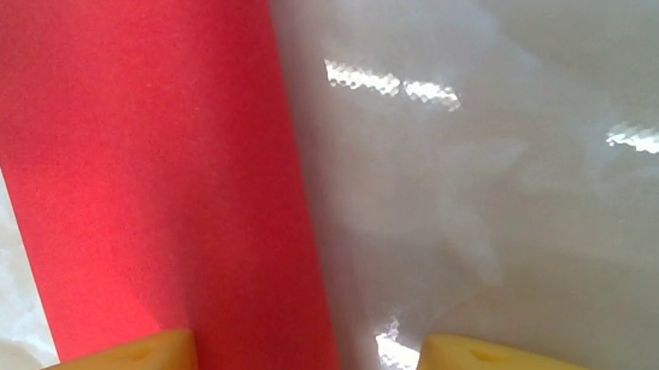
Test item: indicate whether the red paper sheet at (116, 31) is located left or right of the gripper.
left
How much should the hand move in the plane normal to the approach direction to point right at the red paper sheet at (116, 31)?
0.038 m to the left; 0.057 m up
